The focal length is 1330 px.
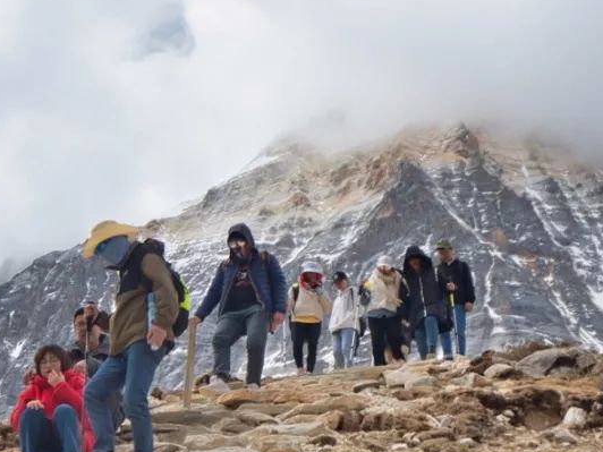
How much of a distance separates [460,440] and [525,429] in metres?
0.96

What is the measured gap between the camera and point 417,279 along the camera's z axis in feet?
72.8

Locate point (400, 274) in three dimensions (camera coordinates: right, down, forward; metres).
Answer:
(1.68, 0.82, 22.46)

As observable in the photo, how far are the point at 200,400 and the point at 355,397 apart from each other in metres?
2.57

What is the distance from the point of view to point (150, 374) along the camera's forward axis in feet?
38.8

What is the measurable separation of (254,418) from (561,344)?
6551mm

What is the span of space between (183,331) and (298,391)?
5.25 m

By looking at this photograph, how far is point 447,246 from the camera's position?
22.6m

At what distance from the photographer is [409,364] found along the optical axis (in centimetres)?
2023

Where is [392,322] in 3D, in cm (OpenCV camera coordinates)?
(156, 165, 2270)

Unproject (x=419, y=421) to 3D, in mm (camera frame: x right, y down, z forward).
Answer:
(1221, 2026, 13661)

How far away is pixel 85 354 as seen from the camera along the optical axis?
15.5 metres

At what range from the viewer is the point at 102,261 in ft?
39.9

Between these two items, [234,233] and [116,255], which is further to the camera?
[234,233]

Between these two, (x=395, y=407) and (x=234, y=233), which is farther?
(x=234, y=233)

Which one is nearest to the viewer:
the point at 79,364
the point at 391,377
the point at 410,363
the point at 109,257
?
the point at 109,257

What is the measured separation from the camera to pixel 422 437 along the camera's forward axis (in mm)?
13034

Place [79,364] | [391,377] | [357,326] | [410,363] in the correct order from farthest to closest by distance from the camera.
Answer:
1. [357,326]
2. [410,363]
3. [391,377]
4. [79,364]

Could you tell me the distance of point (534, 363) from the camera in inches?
710

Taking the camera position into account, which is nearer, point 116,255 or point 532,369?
point 116,255

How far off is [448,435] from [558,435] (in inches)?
43.4

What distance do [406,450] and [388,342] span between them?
1023 cm

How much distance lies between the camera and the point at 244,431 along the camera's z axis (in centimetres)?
1425
